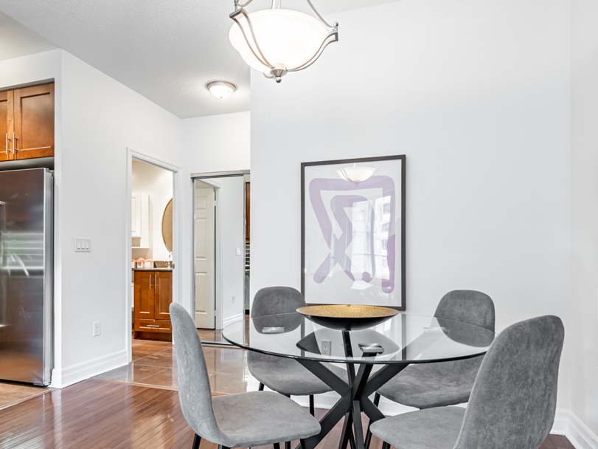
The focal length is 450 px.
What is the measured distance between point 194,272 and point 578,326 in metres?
3.97

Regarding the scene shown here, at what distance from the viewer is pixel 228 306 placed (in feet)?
20.5

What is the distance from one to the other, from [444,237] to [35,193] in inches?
122

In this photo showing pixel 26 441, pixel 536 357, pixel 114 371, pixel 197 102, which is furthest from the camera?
pixel 197 102

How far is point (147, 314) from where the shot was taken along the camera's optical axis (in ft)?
18.3

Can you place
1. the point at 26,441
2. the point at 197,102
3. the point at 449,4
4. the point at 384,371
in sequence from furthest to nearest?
the point at 197,102
the point at 449,4
the point at 26,441
the point at 384,371

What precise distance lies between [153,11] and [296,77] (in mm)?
1070

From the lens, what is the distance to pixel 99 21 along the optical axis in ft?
10.8

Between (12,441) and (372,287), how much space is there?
233 cm

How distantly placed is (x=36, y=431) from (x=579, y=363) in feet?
10.4

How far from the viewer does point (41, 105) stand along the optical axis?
3.76 meters

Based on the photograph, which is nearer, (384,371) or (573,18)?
(384,371)

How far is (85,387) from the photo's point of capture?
3.46 metres

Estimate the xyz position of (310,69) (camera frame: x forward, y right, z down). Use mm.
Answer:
(3295, 81, -1088)

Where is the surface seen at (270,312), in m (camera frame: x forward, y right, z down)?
(2.57, -0.16, 0.51)

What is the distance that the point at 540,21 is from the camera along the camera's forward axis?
113 inches

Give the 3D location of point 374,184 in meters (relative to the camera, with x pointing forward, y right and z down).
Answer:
(3.06, 0.50, -0.26)

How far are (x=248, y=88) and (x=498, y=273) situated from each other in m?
2.96

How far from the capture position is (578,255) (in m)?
2.56

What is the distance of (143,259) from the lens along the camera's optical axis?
6105mm

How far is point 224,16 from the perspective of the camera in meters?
3.25

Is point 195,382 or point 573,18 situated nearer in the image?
point 195,382
